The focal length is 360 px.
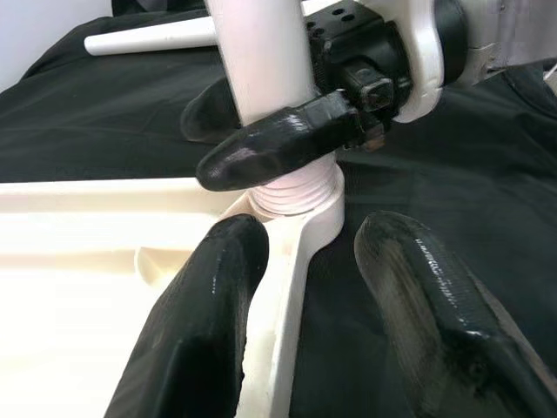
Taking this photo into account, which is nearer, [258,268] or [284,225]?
[258,268]

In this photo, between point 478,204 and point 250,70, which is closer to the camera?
point 250,70

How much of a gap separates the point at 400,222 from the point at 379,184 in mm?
173

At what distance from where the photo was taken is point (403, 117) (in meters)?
0.170

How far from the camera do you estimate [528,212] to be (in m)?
0.220

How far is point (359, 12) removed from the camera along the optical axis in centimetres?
15.2

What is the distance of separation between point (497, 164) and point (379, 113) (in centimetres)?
13.8

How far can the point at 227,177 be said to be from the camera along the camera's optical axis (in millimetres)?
147

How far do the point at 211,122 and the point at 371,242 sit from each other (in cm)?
13.5

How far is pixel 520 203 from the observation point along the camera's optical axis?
22.5 cm

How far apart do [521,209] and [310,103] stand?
16.5 centimetres

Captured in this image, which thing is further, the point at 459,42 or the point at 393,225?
the point at 459,42

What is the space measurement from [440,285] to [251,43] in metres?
0.112

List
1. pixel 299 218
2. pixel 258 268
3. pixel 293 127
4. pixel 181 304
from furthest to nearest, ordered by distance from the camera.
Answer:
pixel 299 218 > pixel 293 127 > pixel 258 268 > pixel 181 304

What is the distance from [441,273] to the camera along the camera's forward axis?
65mm

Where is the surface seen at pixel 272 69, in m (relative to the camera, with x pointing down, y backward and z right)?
(-0.055, -0.140, -0.004)

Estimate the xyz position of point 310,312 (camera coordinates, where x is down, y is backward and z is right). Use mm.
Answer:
(57, -198, 15)

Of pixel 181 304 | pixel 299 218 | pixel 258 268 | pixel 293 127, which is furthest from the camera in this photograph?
pixel 299 218

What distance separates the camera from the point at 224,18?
0.133 meters

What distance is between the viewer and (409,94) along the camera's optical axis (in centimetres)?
15.5

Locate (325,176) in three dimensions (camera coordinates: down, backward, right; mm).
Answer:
(-17, -186, 22)

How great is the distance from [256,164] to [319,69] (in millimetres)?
56

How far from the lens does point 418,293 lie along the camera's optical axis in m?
0.065
